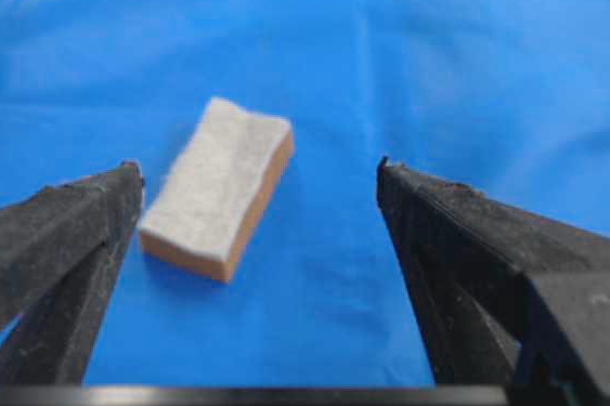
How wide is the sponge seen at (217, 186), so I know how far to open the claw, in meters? 0.062 m
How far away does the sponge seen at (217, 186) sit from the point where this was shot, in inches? 16.0 in
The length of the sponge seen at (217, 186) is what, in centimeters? 10.8 cm
